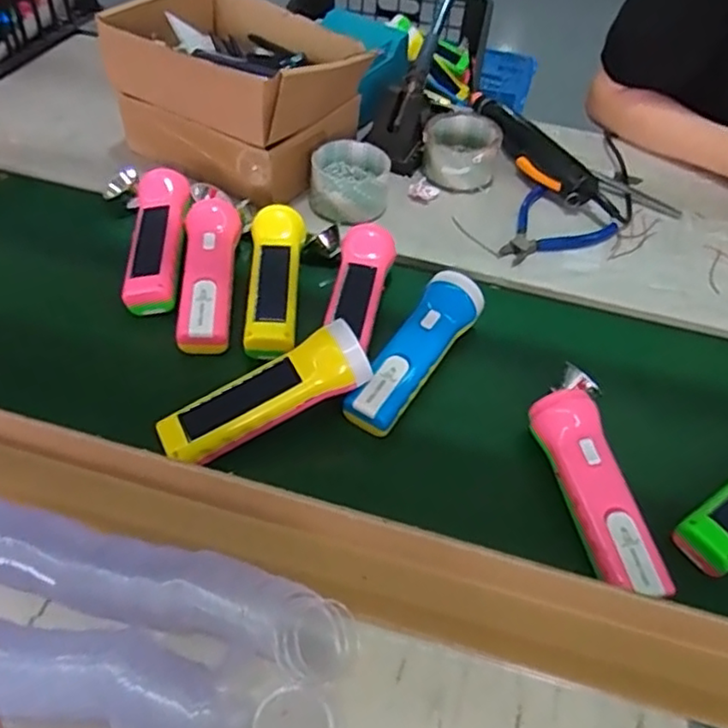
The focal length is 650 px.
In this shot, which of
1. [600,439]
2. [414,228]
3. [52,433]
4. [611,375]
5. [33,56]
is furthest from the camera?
[33,56]

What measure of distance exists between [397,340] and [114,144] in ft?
1.432

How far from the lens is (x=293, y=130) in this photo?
2.149ft

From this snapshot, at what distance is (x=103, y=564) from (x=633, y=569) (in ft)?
1.122

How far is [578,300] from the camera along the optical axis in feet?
2.115

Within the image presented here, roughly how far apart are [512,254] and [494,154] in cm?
13.6

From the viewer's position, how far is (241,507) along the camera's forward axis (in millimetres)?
436

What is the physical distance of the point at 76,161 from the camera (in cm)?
73.8

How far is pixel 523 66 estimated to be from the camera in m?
1.534

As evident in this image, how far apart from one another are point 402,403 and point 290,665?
21.3cm

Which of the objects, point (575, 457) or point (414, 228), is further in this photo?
point (414, 228)

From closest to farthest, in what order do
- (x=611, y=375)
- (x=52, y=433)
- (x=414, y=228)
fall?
(x=52, y=433) → (x=611, y=375) → (x=414, y=228)

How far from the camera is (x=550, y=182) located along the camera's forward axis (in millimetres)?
749

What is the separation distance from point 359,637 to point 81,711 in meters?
0.161

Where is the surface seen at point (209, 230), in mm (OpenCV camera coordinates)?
(-145, -125, 605)

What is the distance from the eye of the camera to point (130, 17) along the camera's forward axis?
678 mm

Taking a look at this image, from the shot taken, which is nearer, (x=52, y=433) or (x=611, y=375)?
(x=52, y=433)

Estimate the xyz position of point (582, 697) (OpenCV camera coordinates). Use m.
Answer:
(0.133, 0.203, 0.394)

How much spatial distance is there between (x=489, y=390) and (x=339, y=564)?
0.693 feet

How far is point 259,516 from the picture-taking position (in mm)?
437

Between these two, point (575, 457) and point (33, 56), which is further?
point (33, 56)

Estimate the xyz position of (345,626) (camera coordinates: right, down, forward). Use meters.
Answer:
(-0.012, 0.165, 0.407)

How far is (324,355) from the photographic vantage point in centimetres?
49.6
